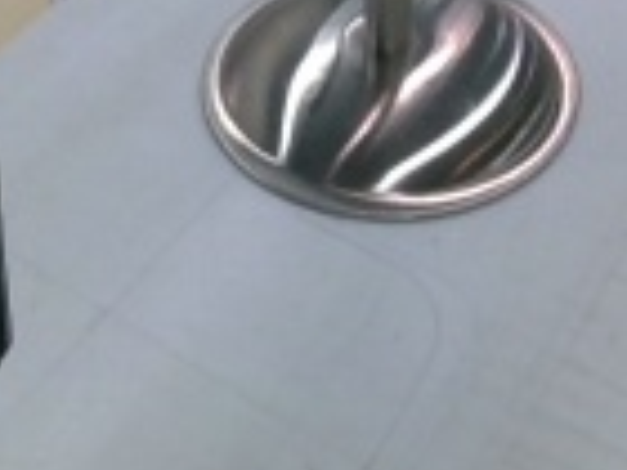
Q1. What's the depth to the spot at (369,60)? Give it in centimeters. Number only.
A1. 37.9

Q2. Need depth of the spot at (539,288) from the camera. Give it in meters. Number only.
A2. 0.325

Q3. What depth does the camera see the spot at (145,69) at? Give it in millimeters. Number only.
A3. 397

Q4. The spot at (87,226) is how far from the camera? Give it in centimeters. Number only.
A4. 34.6

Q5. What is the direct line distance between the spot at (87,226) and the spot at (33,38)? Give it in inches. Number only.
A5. 4.4

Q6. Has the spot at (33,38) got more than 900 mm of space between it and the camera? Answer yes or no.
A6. no

